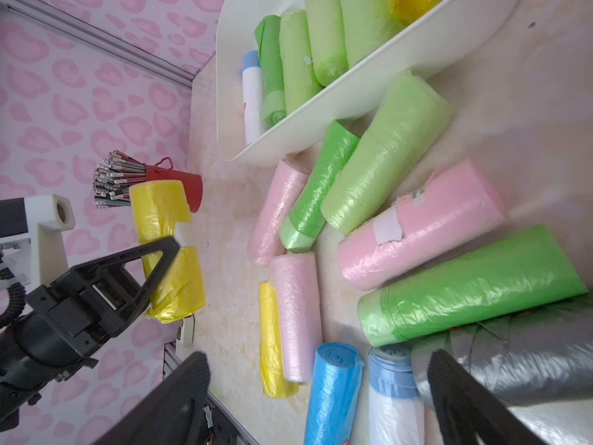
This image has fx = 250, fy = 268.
Operator: I'm trying to figure out which is closer to the gripper's fingertips, the pale pink roll seen at (x=446, y=214) or the pale green roll seen at (x=303, y=85). Which is it?
Robot: the pale pink roll
Operator: With respect to the yellow roll seen at (x=278, y=388), what is the relative position of the pale green roll seen at (x=303, y=85) along the camera's left/right, up/down and forward/back axes?
Robot: 3.0 centimetres right, 33.6 centimetres up, 0.7 centimetres back
